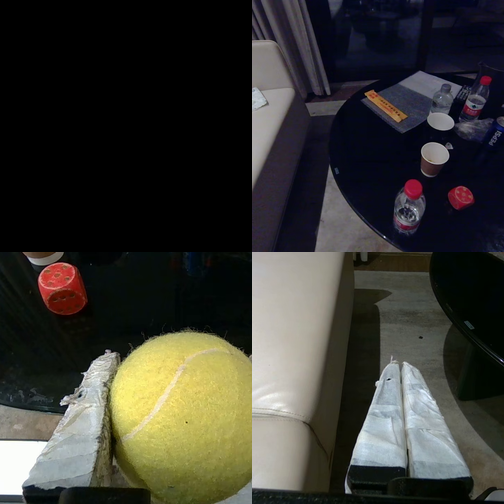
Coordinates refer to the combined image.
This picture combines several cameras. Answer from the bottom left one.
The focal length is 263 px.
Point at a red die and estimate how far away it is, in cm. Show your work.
Pixel: (62, 288)
Endpoints: (41, 296), (83, 282)
Size in pixels = √((83 - 41)² + (296 - 282)²) = 44 px
Actual size ≈ 5.5 cm
Distance = focal length × actual size / size in pixels = 263 × 5.5 / 44 = 32.9 cm
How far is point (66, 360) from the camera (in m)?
0.33
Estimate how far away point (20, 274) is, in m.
0.40
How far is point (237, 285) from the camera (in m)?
0.38
